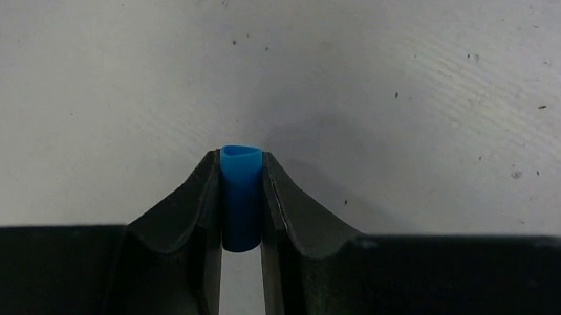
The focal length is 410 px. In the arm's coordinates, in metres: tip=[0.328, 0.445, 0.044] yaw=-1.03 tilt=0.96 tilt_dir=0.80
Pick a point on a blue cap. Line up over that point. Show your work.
Blue cap: pixel (241, 163)
Spot straight below the gripper: (240, 147)
Error right in the image ≈ 0.010 m
Error up in the image ≈ -0.003 m
Image right, in the arm's axes = (cos(yaw), sin(yaw)) = (cos(-1.03), sin(-1.03)) = (0.515, -0.857)
Image up, in the arm's axes = (-sin(yaw), cos(yaw)) = (0.857, 0.515)
Move = error right × image right + error up × image up = 0.010 × (0.515, -0.857) + (-0.003) × (0.857, 0.515) = (0.003, -0.010) m
Goal = tip + move = (0.328, 0.445) + (0.003, -0.010) = (0.331, 0.435) m
Distance to move = √(0.003² + (-0.010)²) = 0.010 m
Lined up already (within 0.02 m)? 0.010 < 0.02, so yes
